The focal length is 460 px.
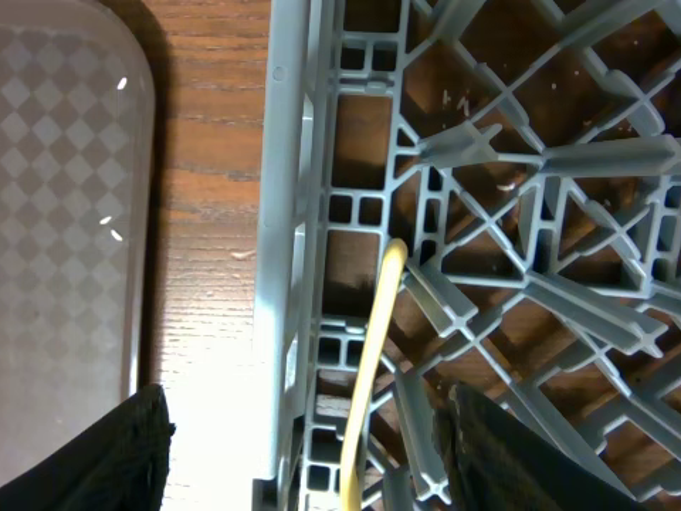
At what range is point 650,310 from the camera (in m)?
0.23

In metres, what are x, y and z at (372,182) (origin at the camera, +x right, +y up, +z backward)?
(0.015, 0.035, -0.221)

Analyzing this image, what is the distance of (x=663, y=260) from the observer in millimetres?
210

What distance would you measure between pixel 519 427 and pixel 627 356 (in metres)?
0.19

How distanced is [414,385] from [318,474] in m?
0.07

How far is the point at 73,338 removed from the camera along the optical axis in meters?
0.24

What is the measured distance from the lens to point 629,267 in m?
0.21

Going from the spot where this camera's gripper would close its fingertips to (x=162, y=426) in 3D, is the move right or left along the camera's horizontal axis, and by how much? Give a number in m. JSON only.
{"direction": "left", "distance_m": 0.026}

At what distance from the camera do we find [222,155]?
0.22 m

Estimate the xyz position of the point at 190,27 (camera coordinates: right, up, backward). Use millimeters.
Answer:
(-72, 109, -214)

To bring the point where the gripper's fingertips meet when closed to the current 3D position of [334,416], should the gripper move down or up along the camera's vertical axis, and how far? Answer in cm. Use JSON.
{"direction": "down", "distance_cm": 4.8}

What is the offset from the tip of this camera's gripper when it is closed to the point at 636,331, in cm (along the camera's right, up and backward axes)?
(9.1, 1.3, -4.2)

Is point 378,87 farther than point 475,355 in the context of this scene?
No

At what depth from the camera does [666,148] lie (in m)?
0.13

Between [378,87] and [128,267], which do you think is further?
[128,267]

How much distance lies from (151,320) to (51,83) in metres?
0.13

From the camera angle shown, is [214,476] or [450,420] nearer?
[450,420]

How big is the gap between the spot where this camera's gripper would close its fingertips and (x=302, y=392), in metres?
0.09

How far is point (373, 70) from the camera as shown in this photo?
201mm

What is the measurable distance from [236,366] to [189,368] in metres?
0.03

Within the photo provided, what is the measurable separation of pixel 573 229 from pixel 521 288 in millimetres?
35

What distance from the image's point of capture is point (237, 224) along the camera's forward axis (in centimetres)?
22.8

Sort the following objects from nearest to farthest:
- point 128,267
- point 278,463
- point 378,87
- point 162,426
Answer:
point 162,426 < point 278,463 < point 378,87 < point 128,267

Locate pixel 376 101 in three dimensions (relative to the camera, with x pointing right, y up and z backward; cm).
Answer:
(1.6, 7.1, -21.4)

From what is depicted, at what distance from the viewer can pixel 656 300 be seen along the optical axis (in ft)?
0.69

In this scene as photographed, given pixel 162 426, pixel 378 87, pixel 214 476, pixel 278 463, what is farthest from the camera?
pixel 214 476

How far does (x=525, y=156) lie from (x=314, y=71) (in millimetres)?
111
